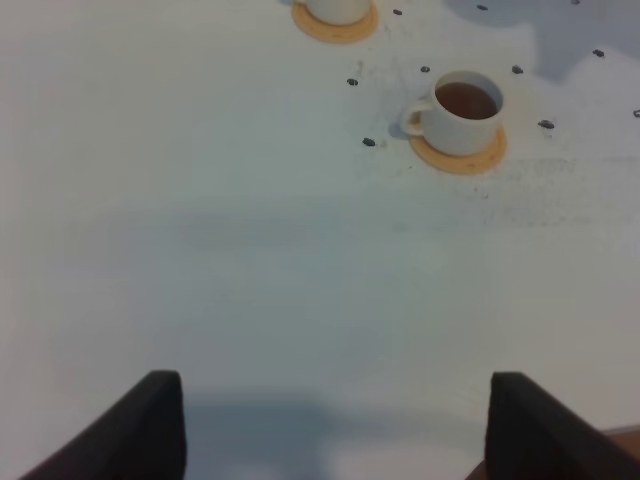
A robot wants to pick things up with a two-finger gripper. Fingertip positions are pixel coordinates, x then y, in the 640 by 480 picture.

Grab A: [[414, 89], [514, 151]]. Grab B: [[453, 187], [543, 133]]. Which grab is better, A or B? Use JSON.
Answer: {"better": "A", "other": "slips"}

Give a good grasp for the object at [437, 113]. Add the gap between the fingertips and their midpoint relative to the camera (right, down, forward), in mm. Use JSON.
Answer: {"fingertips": [[421, 95], [493, 156]], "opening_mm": 71, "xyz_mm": [98, -79, 433]}

